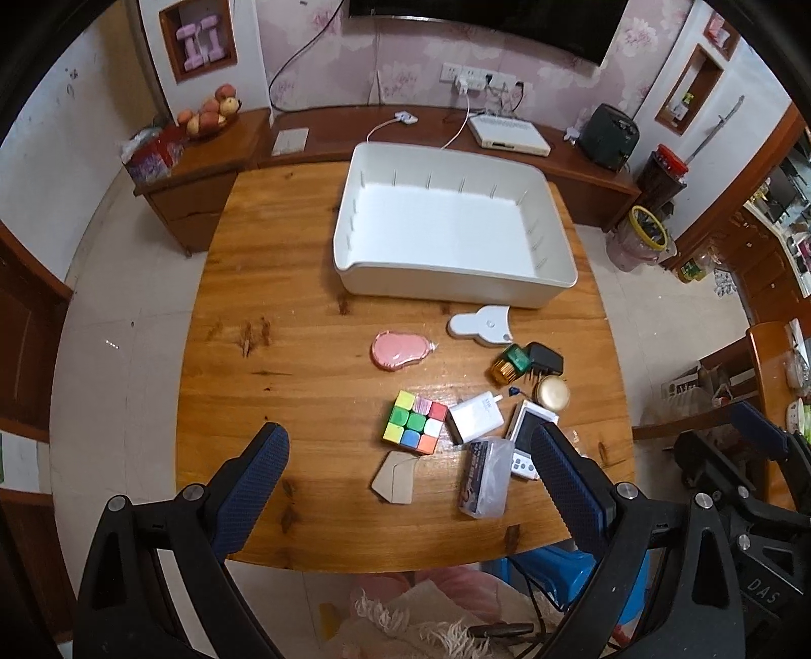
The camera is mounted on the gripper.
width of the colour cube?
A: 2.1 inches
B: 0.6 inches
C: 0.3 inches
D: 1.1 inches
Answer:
A
